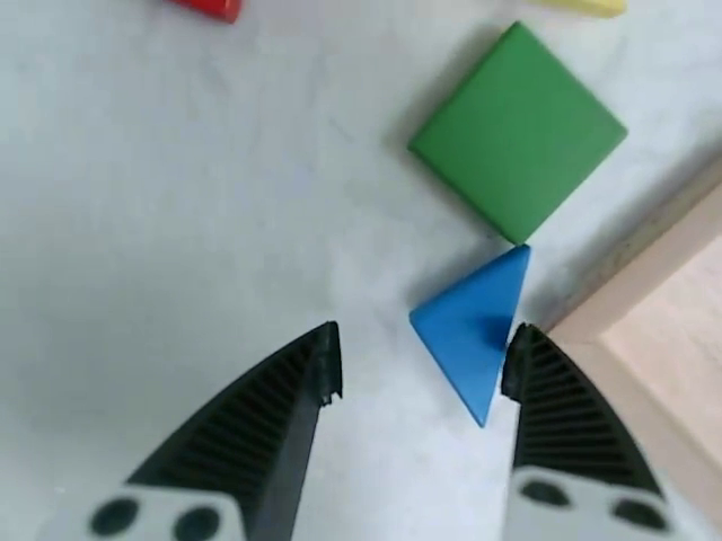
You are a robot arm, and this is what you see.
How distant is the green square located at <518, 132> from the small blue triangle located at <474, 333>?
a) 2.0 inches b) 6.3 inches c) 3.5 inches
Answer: a) 2.0 inches
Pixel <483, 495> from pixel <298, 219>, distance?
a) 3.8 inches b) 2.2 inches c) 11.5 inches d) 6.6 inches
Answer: a) 3.8 inches
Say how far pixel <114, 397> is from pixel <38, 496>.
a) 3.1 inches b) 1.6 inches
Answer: b) 1.6 inches
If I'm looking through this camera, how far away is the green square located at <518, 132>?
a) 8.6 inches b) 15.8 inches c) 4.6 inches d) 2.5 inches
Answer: c) 4.6 inches
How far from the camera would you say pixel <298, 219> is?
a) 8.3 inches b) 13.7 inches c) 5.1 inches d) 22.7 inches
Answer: c) 5.1 inches
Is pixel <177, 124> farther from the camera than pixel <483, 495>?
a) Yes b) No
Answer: b) No
